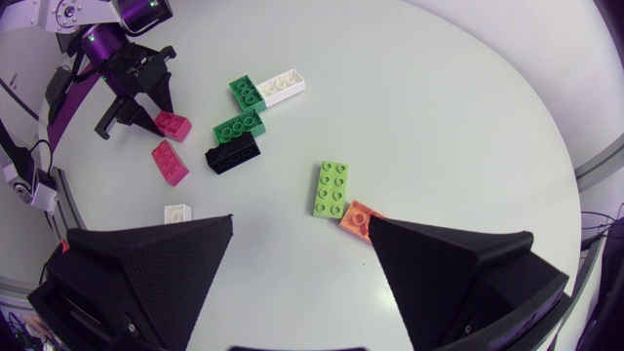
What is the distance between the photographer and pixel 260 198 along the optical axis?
258 millimetres

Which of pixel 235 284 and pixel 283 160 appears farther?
pixel 283 160

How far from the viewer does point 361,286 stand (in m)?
0.215

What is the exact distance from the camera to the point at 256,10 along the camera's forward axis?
0.426 metres

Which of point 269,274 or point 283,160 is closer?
point 269,274

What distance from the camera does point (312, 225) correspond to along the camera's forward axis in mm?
244

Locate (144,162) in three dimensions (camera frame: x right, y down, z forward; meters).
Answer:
(-0.249, -0.003, 0.284)

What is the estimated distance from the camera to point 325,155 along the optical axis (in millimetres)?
276

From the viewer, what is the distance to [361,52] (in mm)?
350

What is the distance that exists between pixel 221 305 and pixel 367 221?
0.638ft

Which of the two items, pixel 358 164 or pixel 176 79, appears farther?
pixel 176 79

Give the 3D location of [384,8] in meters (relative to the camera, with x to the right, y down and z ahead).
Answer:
(0.199, -0.383, 0.421)

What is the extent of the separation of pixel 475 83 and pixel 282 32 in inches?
15.82

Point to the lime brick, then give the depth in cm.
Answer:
[330,188], 24.0 cm

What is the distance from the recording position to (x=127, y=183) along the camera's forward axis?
27.1cm

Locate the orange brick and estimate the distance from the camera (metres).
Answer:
(358, 218), 0.229 metres

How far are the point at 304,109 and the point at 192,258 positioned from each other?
0.858 ft

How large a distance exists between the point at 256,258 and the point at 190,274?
0.579 ft

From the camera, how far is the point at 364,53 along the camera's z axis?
1.144 ft
